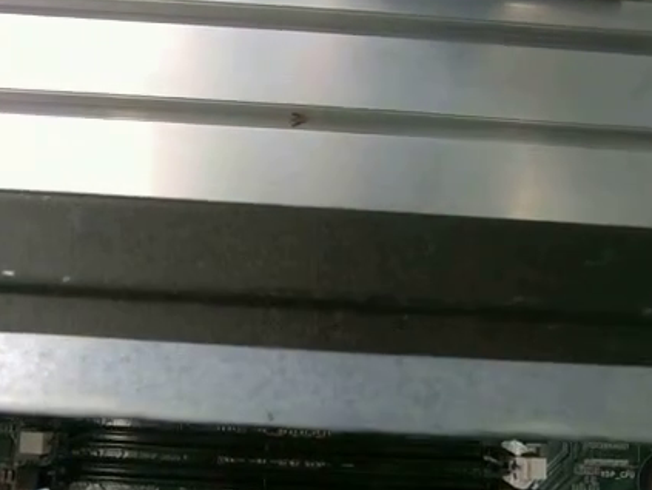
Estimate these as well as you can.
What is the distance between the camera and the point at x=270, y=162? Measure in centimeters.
about 23.4 cm
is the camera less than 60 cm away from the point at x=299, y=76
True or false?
true
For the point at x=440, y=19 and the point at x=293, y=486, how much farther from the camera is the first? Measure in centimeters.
about 5.7 cm
